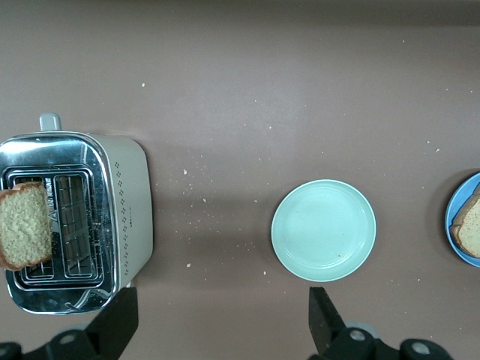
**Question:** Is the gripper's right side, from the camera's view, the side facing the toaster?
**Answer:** no

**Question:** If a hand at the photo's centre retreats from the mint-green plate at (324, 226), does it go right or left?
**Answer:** left

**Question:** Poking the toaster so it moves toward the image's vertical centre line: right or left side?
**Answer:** left

